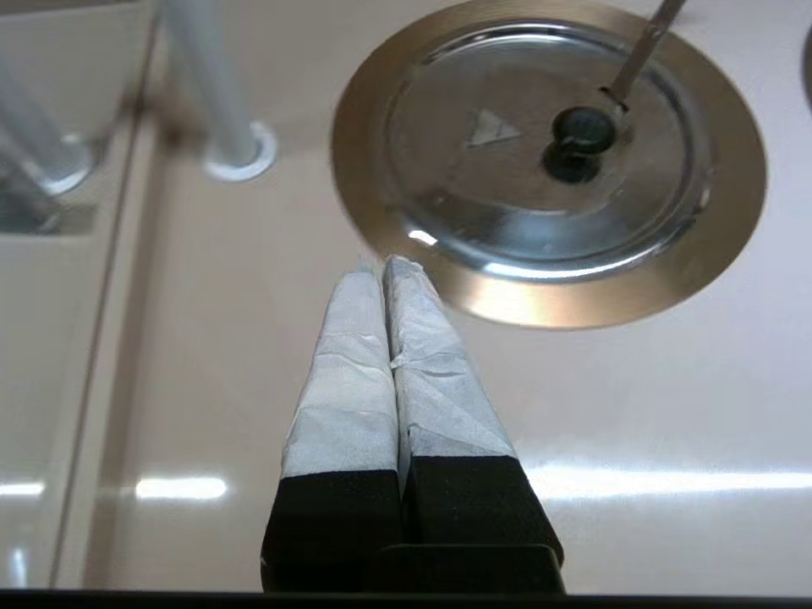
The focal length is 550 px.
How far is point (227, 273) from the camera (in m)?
0.389
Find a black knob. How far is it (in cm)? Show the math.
Pixel: (584, 129)
Endpoints: (569, 183), (591, 107)
Size in pixels = √((591 − 569)² + (183 − 107)²) = 79 px
Physical size ≈ 5.6 cm
Distance from the camera = focal length × physical size ÷ size in pixels = 550 × 5.6 ÷ 79 = 39.0 cm
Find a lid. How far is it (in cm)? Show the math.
Pixel: (551, 248)
Endpoints: (334, 163), (764, 163)
Size in pixels = 764 − 334 = 430 px
Physical size ≈ 30.1 cm
Distance from the camera = focal length × physical size ÷ size in pixels = 550 × 30.1 ÷ 430 = 38.5 cm
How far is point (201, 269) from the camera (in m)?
0.392
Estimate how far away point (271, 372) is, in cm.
35.5
